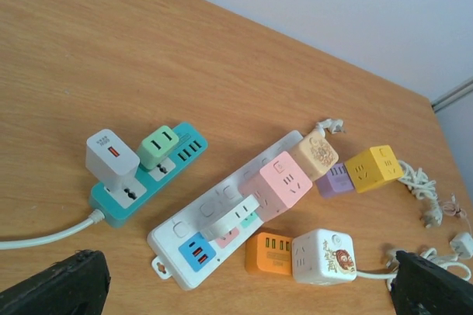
measured fingertip distance to the white plug located at 113,162 (centimeters)	23.5
TCP approach offset of the yellow cube located at 375,167 (centimeters)	35.8
required lateral move for the yellow cube located at 375,167	right
